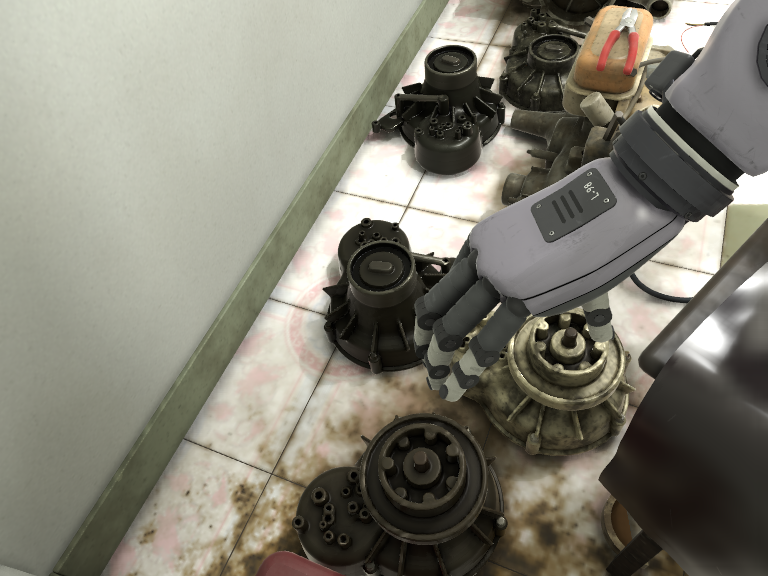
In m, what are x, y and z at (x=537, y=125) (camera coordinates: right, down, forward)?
(0.332, -0.351, 1.274)

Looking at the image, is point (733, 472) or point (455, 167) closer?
point (733, 472)

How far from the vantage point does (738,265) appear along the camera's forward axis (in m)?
0.476

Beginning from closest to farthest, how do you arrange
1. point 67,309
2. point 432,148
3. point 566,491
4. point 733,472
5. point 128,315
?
point 733,472 → point 67,309 → point 128,315 → point 566,491 → point 432,148

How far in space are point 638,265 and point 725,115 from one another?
0.078 meters

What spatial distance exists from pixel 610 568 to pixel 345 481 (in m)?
0.373

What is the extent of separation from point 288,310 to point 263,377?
0.143 m

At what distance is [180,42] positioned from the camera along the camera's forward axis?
2.515ft

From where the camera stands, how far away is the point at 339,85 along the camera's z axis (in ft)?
3.967

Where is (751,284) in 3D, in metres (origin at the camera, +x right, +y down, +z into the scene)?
(0.287, -0.003, 0.461)

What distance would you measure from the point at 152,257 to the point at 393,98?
2.750ft

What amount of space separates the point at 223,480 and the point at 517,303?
76.8 centimetres

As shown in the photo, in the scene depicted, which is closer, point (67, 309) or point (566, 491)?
point (67, 309)

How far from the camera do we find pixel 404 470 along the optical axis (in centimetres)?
73.7

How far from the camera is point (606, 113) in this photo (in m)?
0.952

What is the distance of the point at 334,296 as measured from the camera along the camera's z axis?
105.6 cm

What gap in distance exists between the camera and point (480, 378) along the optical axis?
0.914 m

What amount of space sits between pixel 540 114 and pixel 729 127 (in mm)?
1074

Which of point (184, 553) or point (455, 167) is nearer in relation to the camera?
point (184, 553)

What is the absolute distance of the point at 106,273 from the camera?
74.8 cm

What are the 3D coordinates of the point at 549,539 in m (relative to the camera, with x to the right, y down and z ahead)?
(0.234, 0.356, 0.834)

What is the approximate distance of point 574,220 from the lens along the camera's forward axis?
0.995 feet

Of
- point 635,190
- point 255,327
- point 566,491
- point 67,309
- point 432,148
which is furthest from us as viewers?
point 432,148
